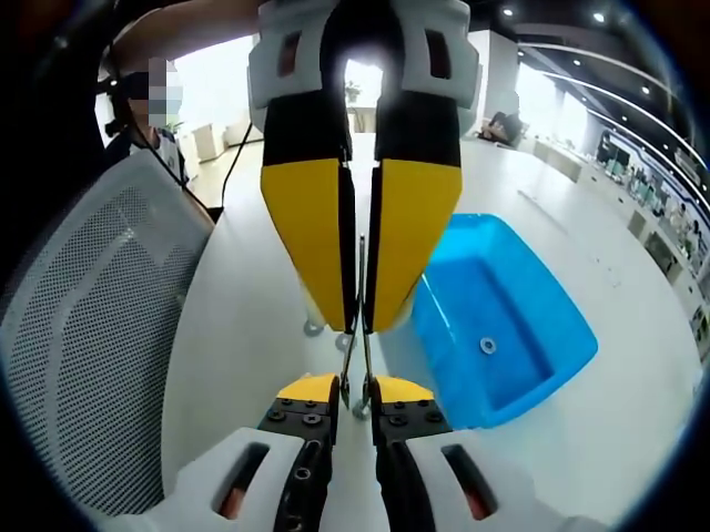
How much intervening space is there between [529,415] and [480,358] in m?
0.07

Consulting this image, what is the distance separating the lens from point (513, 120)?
1570 millimetres

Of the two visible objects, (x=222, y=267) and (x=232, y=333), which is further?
(x=222, y=267)

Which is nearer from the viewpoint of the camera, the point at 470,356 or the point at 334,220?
the point at 334,220

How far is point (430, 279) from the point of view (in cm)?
20.9

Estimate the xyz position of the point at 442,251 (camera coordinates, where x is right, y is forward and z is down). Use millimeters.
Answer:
(82, 217, -20)

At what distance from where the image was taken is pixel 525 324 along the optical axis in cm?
16.6

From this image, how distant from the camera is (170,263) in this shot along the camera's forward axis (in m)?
0.20

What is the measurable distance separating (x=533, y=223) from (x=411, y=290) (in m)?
0.38

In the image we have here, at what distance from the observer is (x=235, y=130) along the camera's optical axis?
326.1 centimetres

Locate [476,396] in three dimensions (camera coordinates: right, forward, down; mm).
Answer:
(57, 92, 61)

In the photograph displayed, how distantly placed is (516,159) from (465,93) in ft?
2.97

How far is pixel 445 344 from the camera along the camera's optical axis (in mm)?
127

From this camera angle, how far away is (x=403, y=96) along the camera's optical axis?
4.9 centimetres

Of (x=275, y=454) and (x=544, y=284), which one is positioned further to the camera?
(x=544, y=284)

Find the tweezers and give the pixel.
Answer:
[367,353]

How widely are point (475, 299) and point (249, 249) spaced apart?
0.24 m

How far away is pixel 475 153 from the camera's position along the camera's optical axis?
1.974ft
